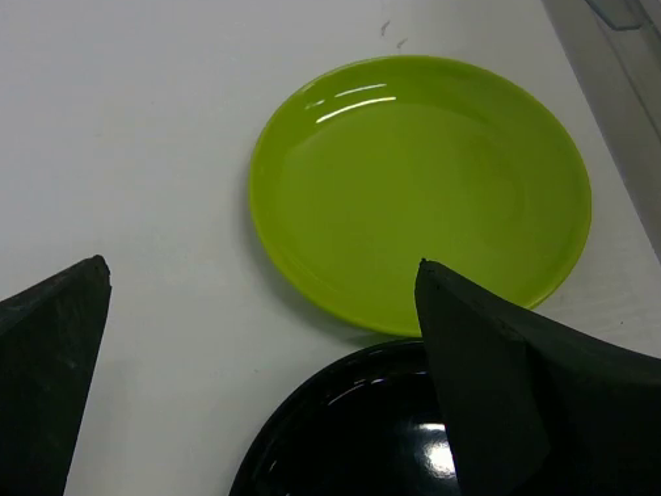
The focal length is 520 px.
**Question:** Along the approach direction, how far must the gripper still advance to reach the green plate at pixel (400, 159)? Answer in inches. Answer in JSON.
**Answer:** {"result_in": 4.1}

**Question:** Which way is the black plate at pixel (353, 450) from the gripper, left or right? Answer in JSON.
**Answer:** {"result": "right"}

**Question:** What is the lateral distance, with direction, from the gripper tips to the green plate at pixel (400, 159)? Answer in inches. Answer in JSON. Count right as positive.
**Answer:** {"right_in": 2.5}

